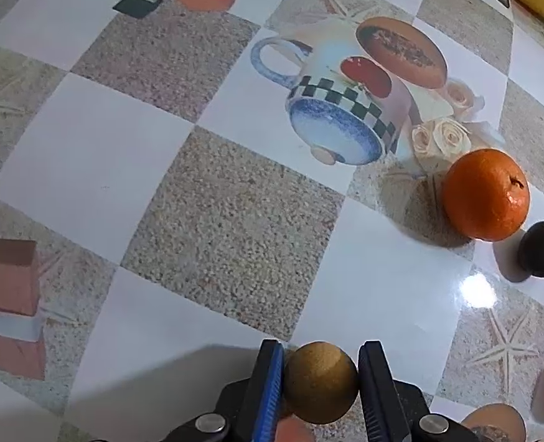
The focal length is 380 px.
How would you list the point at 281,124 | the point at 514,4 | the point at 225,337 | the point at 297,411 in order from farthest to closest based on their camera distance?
the point at 514,4 > the point at 281,124 > the point at 225,337 > the point at 297,411

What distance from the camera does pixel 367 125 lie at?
6.29 inches

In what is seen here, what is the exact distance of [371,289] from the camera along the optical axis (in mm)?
141

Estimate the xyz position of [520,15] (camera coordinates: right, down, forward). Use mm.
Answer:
(177, -159, 210)

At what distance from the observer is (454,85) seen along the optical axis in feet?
0.579

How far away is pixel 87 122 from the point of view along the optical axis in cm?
13.8

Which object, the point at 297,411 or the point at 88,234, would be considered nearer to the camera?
the point at 297,411

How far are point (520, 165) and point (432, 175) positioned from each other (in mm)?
64

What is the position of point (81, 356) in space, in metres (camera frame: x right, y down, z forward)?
(-0.068, 0.046, 0.117)

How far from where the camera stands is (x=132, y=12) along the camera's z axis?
0.154 m

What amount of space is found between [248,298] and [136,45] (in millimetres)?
119

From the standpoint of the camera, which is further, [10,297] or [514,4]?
[514,4]

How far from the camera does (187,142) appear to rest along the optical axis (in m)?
0.143

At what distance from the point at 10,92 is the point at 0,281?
0.268ft

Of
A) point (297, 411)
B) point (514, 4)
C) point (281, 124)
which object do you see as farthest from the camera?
point (514, 4)

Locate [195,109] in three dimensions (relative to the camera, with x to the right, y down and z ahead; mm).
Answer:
(-31, -44, 147)

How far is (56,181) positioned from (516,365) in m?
0.215

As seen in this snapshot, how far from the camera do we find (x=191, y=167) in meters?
0.141

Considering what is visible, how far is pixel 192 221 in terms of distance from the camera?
0.136m

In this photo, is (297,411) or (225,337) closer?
(297,411)

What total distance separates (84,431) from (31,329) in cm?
4.1

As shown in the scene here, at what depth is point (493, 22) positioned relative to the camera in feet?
0.648

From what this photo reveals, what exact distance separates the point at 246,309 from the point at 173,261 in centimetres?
3.1
